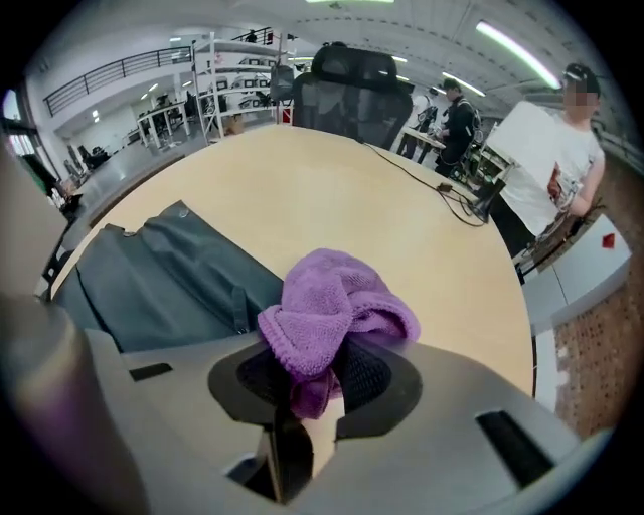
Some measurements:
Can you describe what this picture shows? A gripper holds a purple cloth over a light wooden table with a dark green piece of fabric on it, while people stand in a large workshop-like room behind.
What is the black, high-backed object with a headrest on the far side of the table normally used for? It is normally used for sitting on, typically at a desk.
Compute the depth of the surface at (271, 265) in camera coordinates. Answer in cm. 16.1 cm
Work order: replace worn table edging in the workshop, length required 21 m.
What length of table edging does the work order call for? The work order calls for 21 m of table edging.
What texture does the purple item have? Soft and fluffy
